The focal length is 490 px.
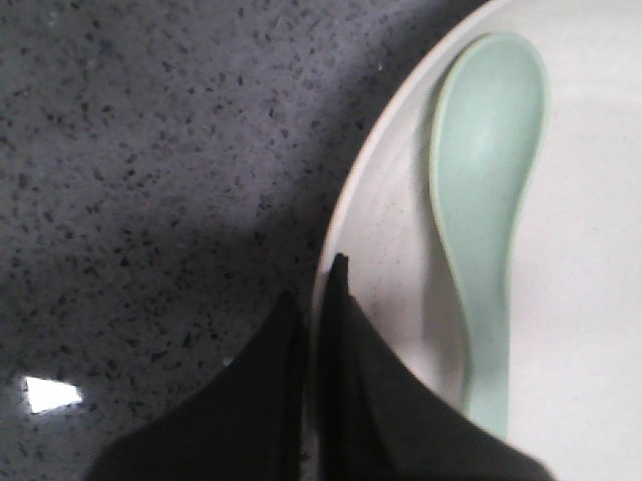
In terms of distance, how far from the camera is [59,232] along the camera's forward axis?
127mm

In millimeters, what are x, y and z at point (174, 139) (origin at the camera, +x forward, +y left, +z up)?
(135, 41, 22)

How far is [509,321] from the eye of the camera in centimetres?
16.8

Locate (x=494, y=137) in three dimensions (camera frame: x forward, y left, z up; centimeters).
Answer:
(15.9, -5.5, 2.6)

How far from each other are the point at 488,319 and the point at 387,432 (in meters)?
0.109

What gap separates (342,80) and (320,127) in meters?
0.016

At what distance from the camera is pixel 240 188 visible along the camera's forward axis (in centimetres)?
14.1

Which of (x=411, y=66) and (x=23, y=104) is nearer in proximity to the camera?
(x=23, y=104)

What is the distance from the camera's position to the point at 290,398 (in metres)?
0.088

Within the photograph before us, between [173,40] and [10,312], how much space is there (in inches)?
3.23

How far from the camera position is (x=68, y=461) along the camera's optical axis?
0.128 m

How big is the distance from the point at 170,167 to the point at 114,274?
0.032 meters

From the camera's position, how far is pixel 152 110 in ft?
0.439

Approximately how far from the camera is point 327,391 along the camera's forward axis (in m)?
0.109

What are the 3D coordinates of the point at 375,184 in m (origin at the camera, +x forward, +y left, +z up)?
(0.148, -0.016, 0.010)

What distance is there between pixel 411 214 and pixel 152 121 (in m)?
0.081

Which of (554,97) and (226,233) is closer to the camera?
(226,233)

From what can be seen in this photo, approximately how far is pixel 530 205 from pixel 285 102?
9.1cm

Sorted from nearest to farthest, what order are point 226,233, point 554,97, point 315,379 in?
point 315,379
point 226,233
point 554,97

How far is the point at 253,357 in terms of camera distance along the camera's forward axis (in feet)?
0.292

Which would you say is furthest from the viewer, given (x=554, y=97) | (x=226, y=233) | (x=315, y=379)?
(x=554, y=97)

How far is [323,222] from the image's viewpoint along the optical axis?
148mm

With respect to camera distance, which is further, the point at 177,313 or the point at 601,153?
the point at 601,153
